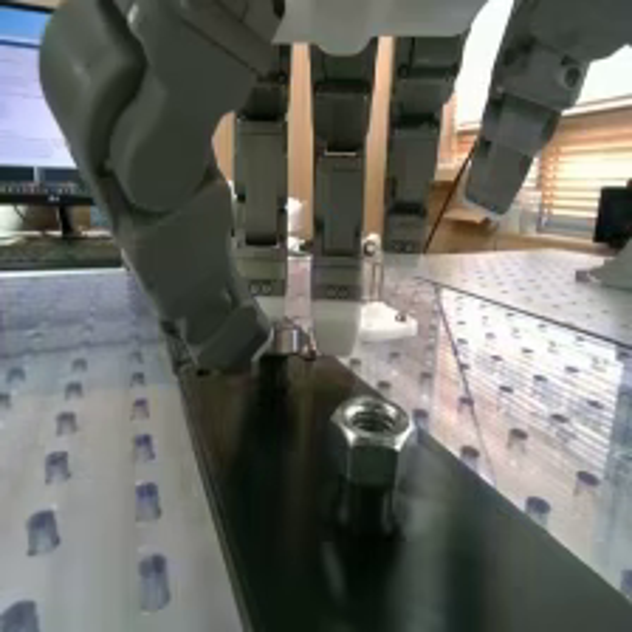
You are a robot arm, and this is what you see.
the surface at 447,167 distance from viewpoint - 338.5 cm
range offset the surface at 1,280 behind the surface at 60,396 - 17.2 cm
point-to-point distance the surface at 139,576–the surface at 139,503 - 2.3 cm
